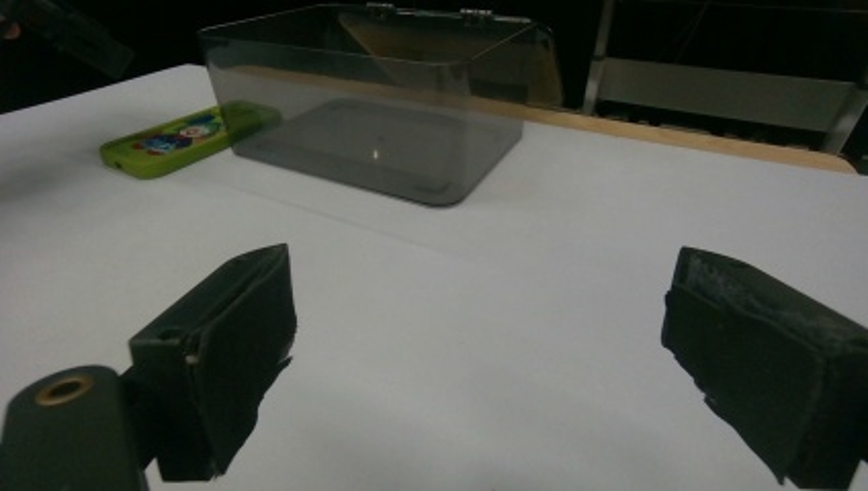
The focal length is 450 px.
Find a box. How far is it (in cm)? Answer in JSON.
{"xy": [383, 86], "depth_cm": 27.6}
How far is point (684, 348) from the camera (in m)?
0.088
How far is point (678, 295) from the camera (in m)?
0.089
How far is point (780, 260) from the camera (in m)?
0.258
